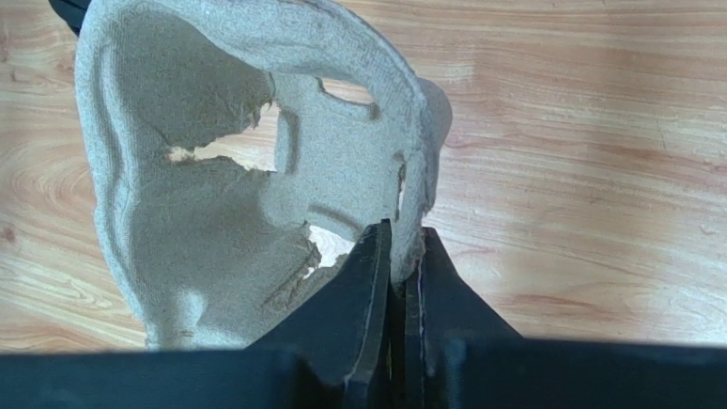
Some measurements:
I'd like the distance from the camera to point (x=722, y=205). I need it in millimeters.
314 millimeters

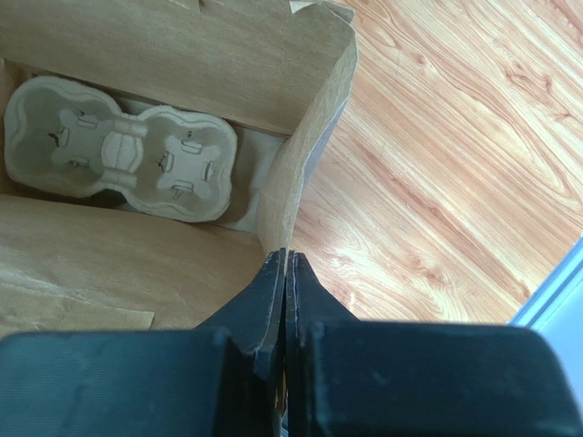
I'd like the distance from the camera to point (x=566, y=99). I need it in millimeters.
423 millimeters

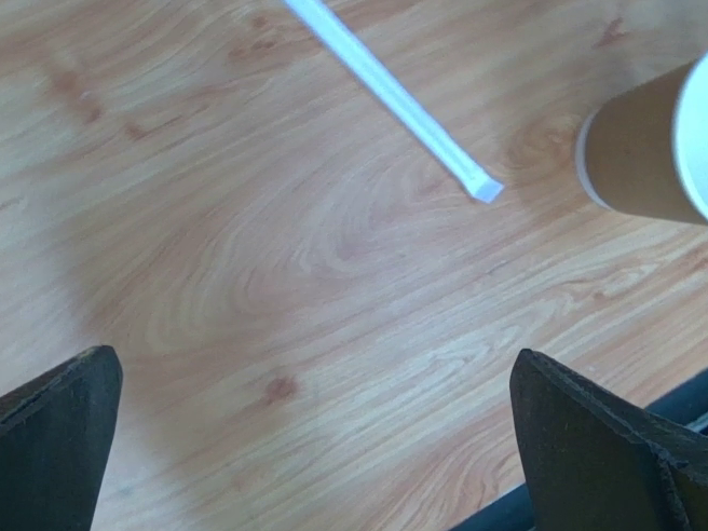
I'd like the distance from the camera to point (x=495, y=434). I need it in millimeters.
386 millimeters

